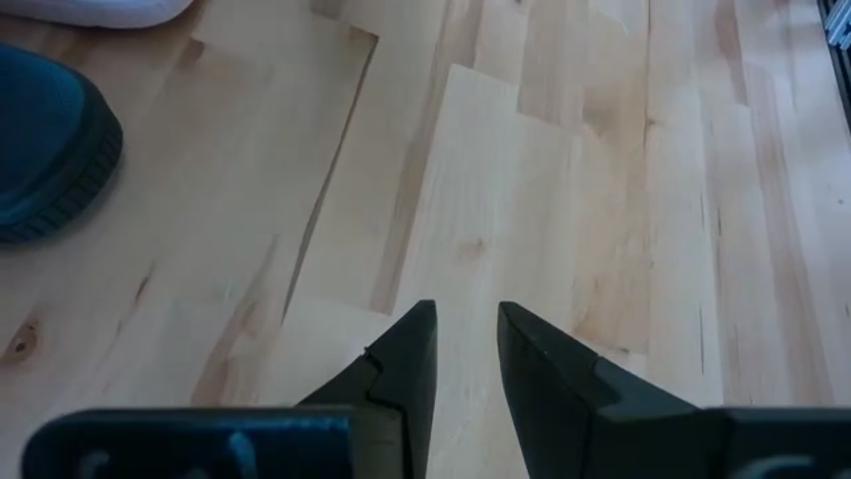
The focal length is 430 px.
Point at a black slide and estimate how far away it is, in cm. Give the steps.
Location: (60, 128)
Endpoints: (61, 65), (61, 228)
Span in the image = 228 − 65 = 163 px
Physical span ≈ 6.1 cm
Depth = focal length × physical span ÷ span in the image = 430 × 6.1 ÷ 163 = 16.1 cm
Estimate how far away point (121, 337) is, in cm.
16.0
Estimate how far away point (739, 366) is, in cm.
22.9
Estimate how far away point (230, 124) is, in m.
0.20
